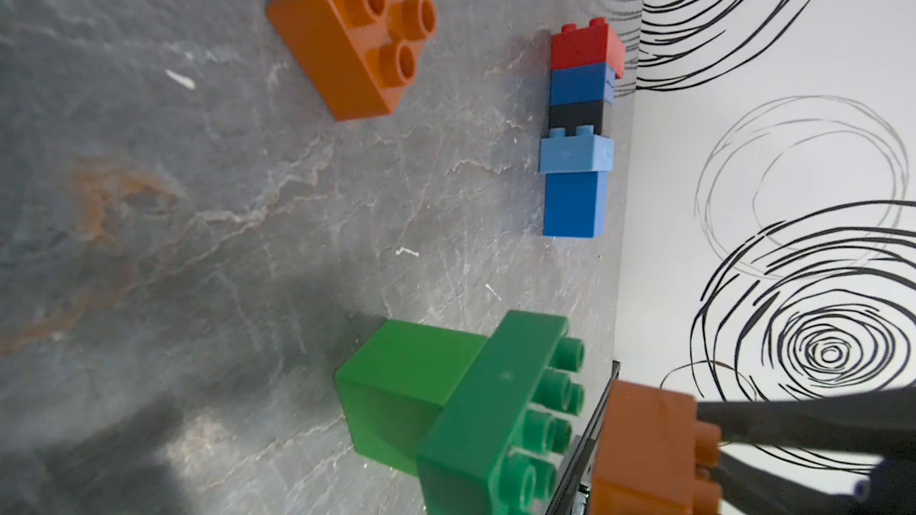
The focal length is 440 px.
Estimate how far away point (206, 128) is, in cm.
9.3
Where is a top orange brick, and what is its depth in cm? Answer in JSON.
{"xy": [351, 14], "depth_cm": 9.7}
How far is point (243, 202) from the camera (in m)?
0.102
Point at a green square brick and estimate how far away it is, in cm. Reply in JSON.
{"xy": [399, 380], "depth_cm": 12.7}
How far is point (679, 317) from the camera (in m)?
0.627
